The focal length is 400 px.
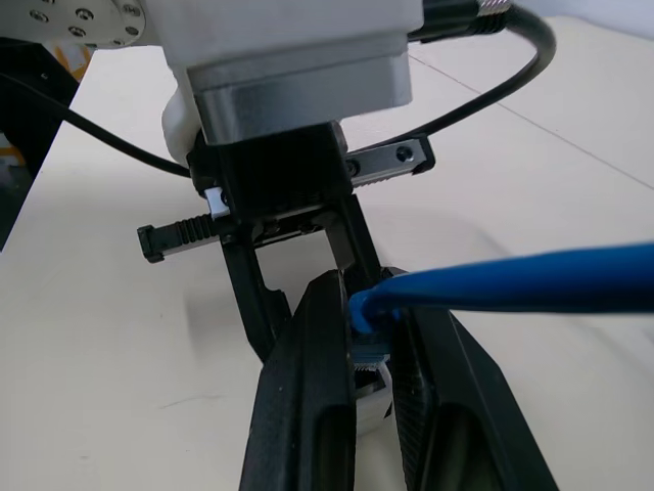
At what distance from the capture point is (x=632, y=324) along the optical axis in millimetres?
195

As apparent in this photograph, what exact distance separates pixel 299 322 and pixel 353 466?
0.082 feet

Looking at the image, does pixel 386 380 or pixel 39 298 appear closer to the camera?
pixel 386 380

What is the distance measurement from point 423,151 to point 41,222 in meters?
0.228

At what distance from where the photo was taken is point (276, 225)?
12.6 cm

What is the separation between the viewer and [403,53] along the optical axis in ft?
0.260

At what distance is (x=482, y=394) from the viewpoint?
0.062 meters

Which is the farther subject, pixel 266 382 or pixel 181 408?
pixel 181 408

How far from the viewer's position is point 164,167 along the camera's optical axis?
0.163 metres

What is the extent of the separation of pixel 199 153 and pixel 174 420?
101mm

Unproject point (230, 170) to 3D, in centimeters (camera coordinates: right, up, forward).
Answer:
(-2.6, 2.1, 11.4)

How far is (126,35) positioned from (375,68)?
119 mm

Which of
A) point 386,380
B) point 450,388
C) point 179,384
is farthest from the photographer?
point 179,384

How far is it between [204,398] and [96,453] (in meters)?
0.041

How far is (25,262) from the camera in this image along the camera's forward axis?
0.215m

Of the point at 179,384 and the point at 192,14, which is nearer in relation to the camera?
the point at 192,14

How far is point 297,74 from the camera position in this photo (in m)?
0.075

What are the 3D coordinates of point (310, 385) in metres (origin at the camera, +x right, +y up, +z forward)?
(-0.002, -0.021, 0.062)

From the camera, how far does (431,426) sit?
62mm

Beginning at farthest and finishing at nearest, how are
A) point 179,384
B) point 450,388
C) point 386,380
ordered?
point 179,384
point 386,380
point 450,388

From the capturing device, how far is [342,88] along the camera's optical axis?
0.256 ft

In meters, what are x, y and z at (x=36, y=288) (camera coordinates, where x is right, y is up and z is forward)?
(-0.144, -0.022, 0.201)

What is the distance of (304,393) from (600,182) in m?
0.304
